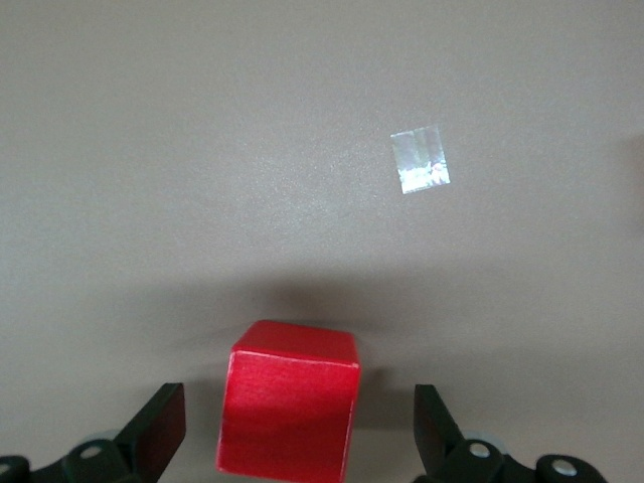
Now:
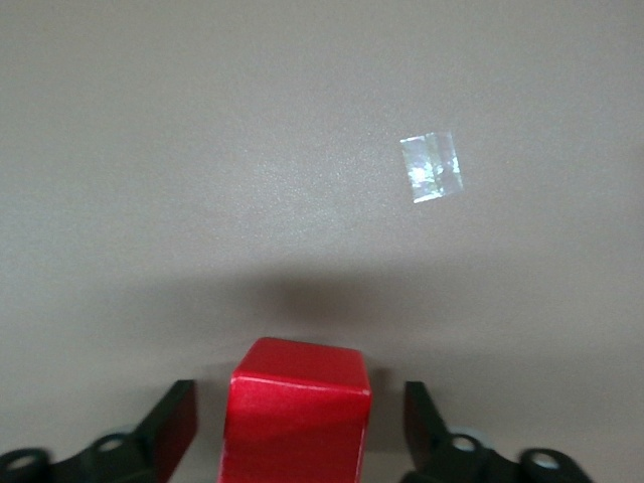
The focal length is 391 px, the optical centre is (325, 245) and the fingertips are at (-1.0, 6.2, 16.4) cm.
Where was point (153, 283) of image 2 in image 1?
[156, 269]
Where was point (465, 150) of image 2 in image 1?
[451, 144]
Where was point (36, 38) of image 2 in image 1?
[48, 37]
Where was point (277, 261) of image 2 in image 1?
[274, 248]
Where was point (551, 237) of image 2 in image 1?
[533, 228]
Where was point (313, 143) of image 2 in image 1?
[308, 137]
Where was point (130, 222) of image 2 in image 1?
[135, 211]
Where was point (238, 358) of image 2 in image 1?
[237, 341]
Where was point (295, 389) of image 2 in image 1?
[289, 362]
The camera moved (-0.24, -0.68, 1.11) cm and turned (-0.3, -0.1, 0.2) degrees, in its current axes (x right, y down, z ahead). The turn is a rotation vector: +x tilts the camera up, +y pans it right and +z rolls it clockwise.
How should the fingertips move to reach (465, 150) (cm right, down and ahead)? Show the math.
Match in image 1: (451, 144)
Lens distortion: small
With the camera's turn undone = (451, 144) rotated by (0.3, 0.1, -0.2) degrees = (452, 141)
Shift in x = 452 - 465 = -13 px
Pixels from centre = 452 - 325 = 127 px
Depth = (focal length · move right - pixels from centre · move ahead) / shift = (391 · (-0.24) - 127 · 1.11) / (-13) = (-93.84 - 140.97) / (-13) = -234.81 / (-13) = 18.1 cm
Right of the camera = (x - centre x) · depth / focal length = (465 - 325) · 18.1 / 391 = 6.5 cm
Down from the camera = (y - centre y) · depth / focal length = (150 - 245) · 18.1 / 391 = -4.4 cm
From the fingertips = (right, down, depth) - fingertips = (6.5, -4.4, 18.1) - (-1.0, 6.2, 16.4) = (7.5, -10.6, 1.7) cm
Would the fingertips close on that exact spot? no
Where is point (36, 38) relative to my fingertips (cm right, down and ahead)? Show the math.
Match in image 1: (48, 37)
Lens distortion: small, but the parallax is too slight for a reliable depth
Depth ≈ 17.8 cm
Right of the camera = (x - centre x) · depth / focal length = (36 - 325) · 17.8 / 391 = -13.2 cm
Down from the camera = (y - centre y) · depth / focal length = (38 - 245) · 17.8 / 391 = -9.4 cm
From the fingertips = (right, down, depth) - fingertips = (-13.2, -9.4, 17.8) - (-1.0, 6.2, 16.4) = (-12.2, -15.6, 1.4) cm
Would the fingertips close on that exact spot? no
